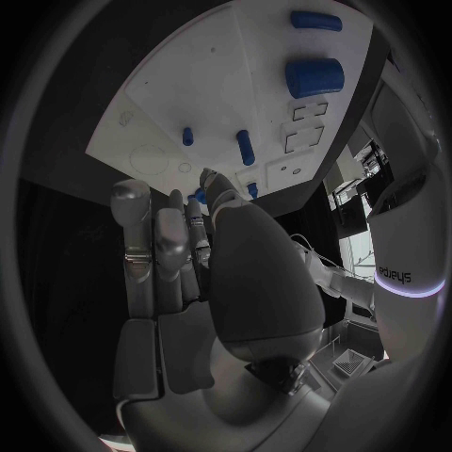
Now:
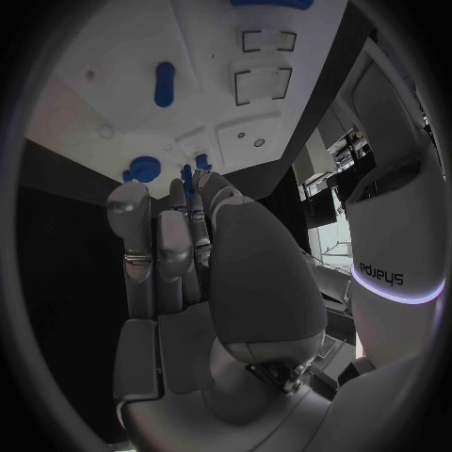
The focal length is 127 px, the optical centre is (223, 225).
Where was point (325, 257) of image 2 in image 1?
[357, 268]
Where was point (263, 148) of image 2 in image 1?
[299, 174]
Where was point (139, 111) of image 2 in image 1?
[216, 157]
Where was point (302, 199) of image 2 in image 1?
[332, 208]
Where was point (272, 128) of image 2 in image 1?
[307, 160]
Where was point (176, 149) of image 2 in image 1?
[234, 179]
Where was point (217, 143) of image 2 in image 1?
[265, 174]
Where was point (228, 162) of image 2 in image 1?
[270, 186]
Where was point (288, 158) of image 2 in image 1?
[319, 177]
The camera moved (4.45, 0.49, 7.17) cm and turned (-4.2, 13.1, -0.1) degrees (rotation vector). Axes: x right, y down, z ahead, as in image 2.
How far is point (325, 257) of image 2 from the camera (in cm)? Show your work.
In image 1: (357, 268)
Lens distortion: too large to triangulate
Estimated depth ≈ 277.5 cm
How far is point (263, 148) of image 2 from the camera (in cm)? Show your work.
In image 1: (299, 174)
Lens distortion: too large to triangulate
Estimated depth ≈ 25.2 cm
